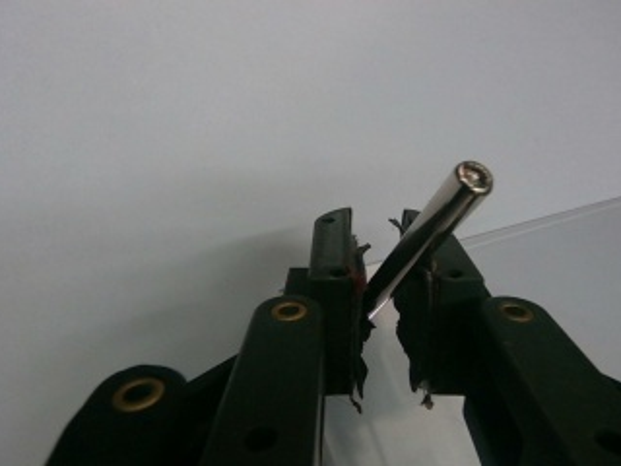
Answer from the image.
range to the thin shiny metal rod near 431,228 (meters): 0.074
point 447,387 or point 294,251 in front: point 447,387
point 375,418 depth (meters): 0.109
3D dist point 37,74 to the thin shiny metal rod near 431,228 (meters): 0.133
point 387,348 camera range (meters): 0.107
